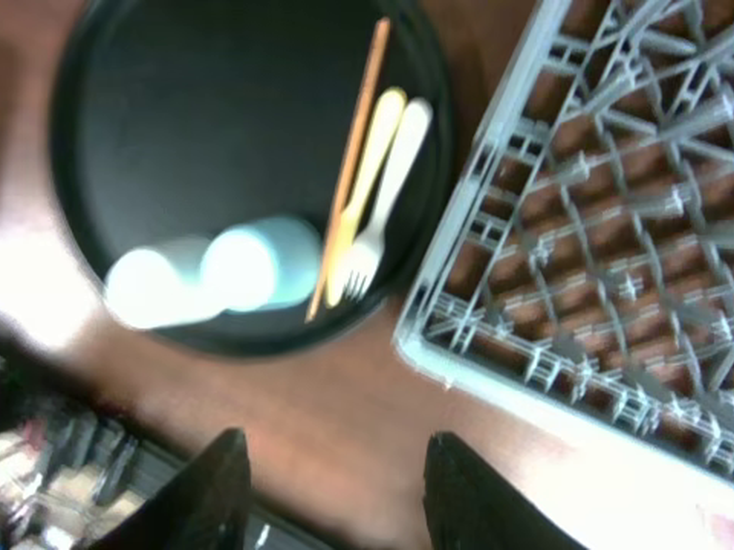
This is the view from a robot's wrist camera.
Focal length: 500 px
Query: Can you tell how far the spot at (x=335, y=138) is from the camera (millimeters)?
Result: 395 millimeters
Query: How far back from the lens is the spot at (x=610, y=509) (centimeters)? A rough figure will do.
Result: 37 centimeters
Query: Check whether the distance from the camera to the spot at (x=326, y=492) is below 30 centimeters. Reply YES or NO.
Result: NO
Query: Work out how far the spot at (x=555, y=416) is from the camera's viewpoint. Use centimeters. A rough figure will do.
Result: 37 centimeters
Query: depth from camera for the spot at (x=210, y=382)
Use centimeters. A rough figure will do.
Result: 44 centimeters
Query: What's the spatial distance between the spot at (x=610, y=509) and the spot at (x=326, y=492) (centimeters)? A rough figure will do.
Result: 22 centimeters
